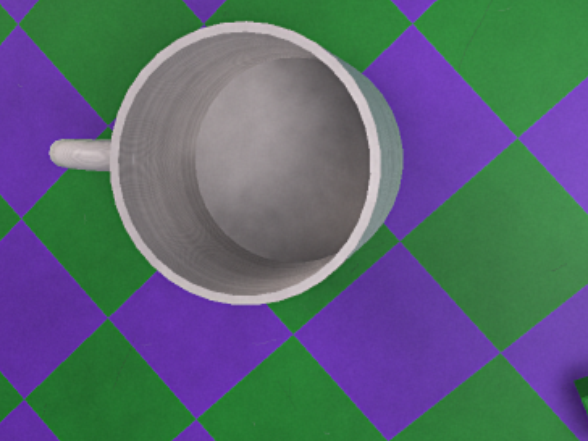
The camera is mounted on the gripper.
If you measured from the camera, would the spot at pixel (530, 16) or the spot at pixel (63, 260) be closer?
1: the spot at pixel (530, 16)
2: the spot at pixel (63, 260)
1
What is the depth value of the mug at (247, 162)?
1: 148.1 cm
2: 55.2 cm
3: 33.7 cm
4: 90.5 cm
3
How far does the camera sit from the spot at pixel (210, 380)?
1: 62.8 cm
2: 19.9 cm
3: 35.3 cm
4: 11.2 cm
3
